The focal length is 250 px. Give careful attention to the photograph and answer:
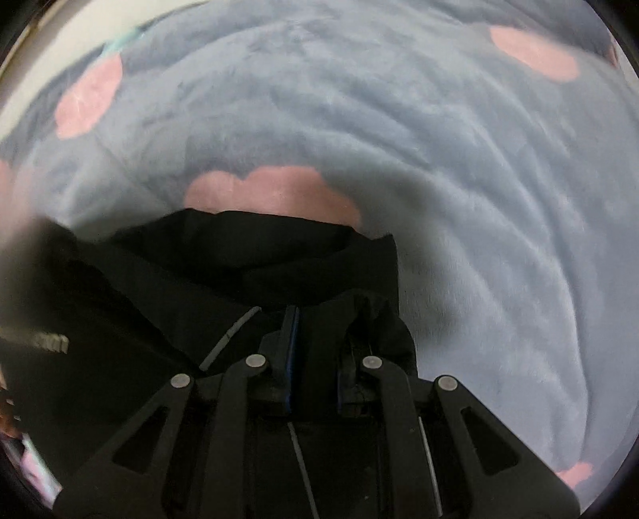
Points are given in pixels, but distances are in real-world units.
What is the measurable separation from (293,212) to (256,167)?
45 millimetres

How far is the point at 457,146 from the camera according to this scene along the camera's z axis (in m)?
0.145

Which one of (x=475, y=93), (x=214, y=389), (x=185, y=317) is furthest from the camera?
(x=475, y=93)

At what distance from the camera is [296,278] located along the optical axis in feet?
0.428

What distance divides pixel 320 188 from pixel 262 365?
11.3 cm

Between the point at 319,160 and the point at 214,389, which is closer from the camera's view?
the point at 214,389

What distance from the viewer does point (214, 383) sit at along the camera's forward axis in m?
0.068

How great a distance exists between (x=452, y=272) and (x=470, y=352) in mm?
54

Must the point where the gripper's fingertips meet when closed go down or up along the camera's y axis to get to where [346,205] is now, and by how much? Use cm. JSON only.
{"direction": "up", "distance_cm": 6.7}

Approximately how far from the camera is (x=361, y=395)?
0.067m

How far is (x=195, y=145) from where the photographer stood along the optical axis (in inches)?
6.68

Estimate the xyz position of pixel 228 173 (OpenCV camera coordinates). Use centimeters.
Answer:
(-6.4, -5.9, 16.0)

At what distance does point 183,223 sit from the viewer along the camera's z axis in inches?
5.91

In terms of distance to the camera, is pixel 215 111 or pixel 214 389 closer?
pixel 214 389

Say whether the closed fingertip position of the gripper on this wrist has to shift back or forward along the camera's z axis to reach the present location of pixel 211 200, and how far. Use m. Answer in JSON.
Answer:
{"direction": "forward", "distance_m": 0.029}

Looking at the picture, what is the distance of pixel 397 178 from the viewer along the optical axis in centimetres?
14.9

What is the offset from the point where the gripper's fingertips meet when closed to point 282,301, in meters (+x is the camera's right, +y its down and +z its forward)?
(-0.020, -0.011, 0.000)

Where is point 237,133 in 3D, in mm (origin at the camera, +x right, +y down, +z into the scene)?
(-62, -95, 167)

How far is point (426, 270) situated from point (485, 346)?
0.068 m

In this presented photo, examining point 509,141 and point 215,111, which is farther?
point 215,111

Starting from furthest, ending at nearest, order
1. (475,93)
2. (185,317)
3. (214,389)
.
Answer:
1. (475,93)
2. (185,317)
3. (214,389)

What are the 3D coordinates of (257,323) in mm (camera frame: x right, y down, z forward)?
(-29, 34, 115)

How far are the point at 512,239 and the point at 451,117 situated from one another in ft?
0.339

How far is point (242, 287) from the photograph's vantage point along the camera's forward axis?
136mm

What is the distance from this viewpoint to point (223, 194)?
158mm

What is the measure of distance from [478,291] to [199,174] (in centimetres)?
21.2

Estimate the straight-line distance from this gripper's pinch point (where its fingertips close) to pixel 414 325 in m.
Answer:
0.056
